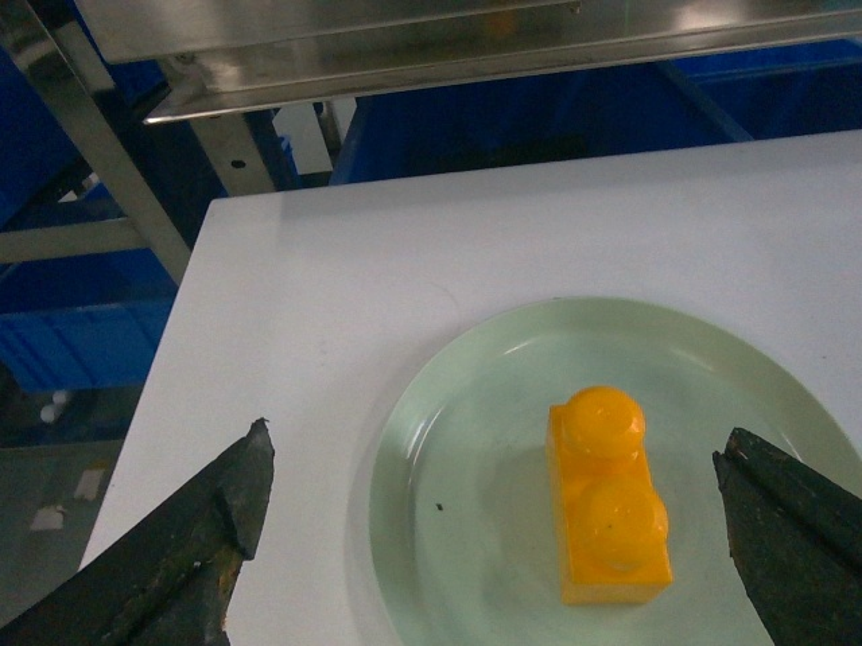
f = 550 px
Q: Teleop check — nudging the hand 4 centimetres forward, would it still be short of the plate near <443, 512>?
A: Yes.
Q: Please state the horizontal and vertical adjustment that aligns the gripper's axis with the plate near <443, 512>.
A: 0.7 centimetres to the left, 10.2 centimetres down.
